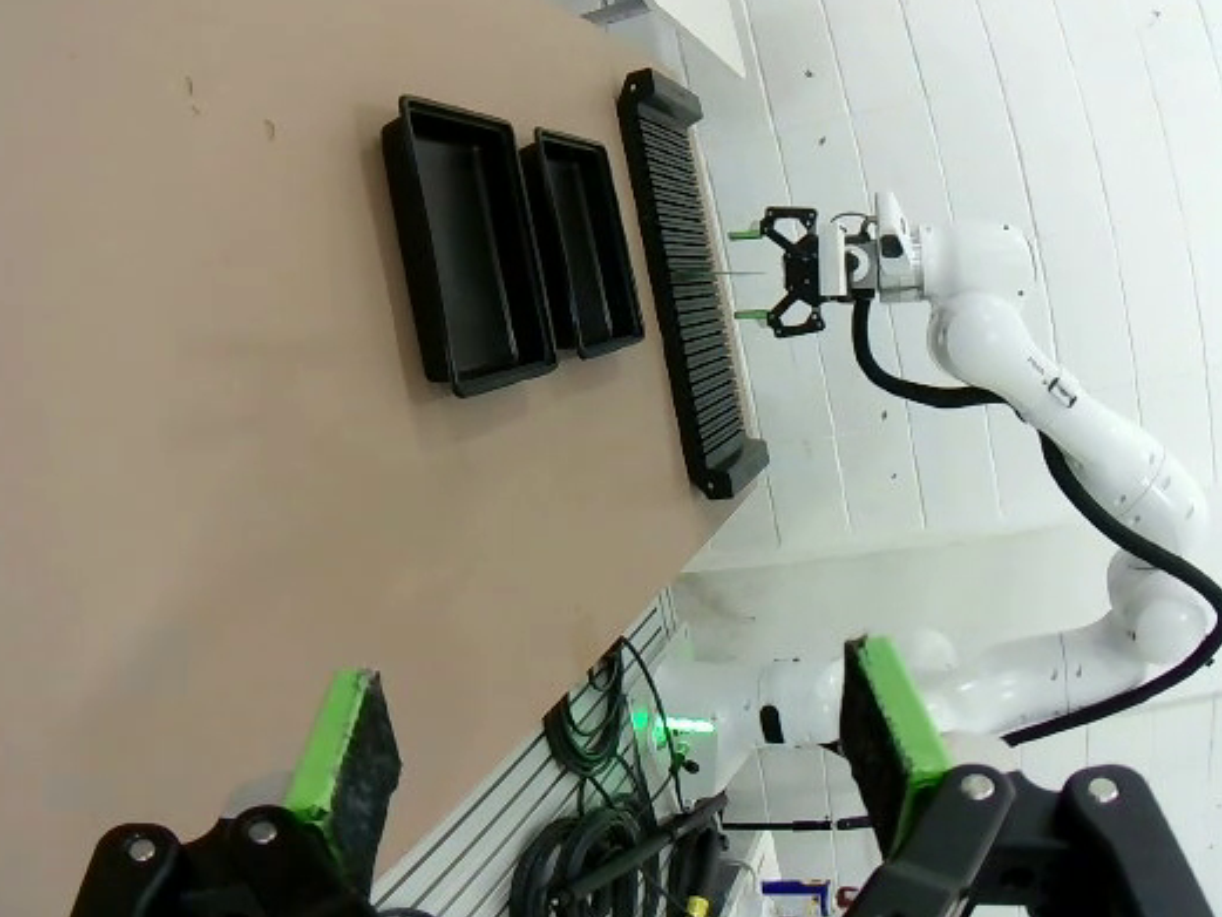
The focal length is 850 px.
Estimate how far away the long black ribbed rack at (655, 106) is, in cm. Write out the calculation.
Real span ≈ 47.2 cm
Edges: (651, 71), (733, 497)
Apparent span = √((733 - 651)² + (497 - 71)²) = 434 px
Distance = focal length × real span / apparent span = 850 × 47.2 / 434 = 92.4 cm
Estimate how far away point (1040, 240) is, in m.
1.801
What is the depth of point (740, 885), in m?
1.121
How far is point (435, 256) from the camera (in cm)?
50.0
